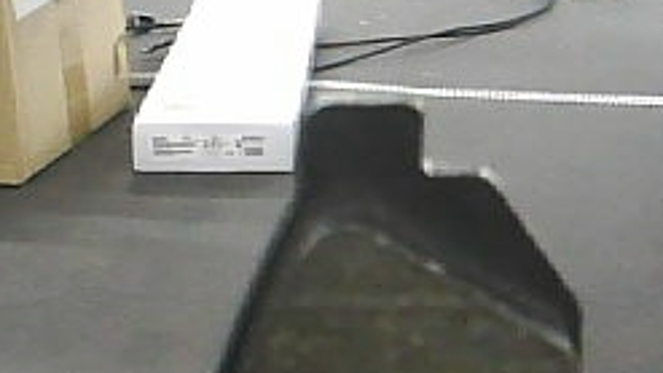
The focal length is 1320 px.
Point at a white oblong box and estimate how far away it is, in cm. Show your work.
Pixel: (232, 76)
Opposite edges: (157, 77), (310, 77)
Apparent span = 310 - 157 = 153 px
Real span ≈ 14.0 cm
Distance = focal length * real span / apparent span = 1320 * 14.0 / 153 = 120.8 cm
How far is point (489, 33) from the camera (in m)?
1.565
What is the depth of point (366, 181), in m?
0.117
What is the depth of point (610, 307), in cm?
88.4
